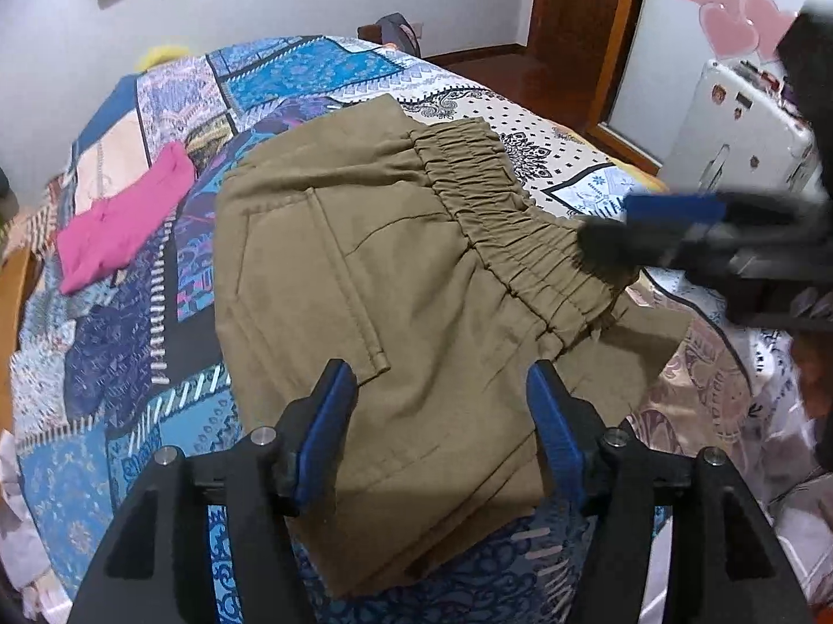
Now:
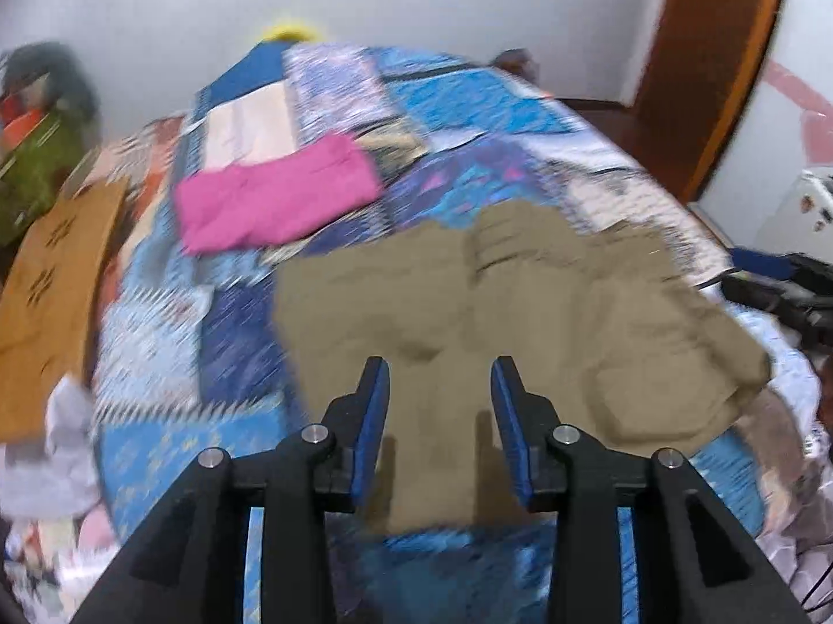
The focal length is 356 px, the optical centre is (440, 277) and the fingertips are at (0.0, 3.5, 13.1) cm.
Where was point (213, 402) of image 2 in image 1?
[75, 418]
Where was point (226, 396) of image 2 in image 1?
[82, 411]
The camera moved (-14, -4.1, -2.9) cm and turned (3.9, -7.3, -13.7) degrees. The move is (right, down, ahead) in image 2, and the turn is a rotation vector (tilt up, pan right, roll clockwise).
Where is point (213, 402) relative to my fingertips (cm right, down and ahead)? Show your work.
Match in image 1: (75, 418)
Lens distortion: too large to triangulate
Depth by eye ≈ 23.0 cm
Right of the camera ≈ -18.3 cm
Down from the camera ≈ 10.1 cm
From the fingertips = (right, down, depth) - fingertips = (-18.3, 10.1, 23.0) - (0.0, 3.5, 13.1) = (-18.3, 6.6, 9.9) cm
Between the fingers? no
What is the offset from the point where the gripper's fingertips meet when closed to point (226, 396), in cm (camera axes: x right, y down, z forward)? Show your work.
Match in image 1: (82, 411)
Lens distortion: too large to triangulate
Depth by eye ≈ 23.6 cm
Right of the camera ≈ -17.2 cm
Down from the camera ≈ 9.5 cm
From the fingertips = (right, down, depth) - fingertips = (-17.2, 9.5, 23.6) - (0.0, 3.5, 13.1) = (-17.2, 6.0, 10.5) cm
Between the fingers? no
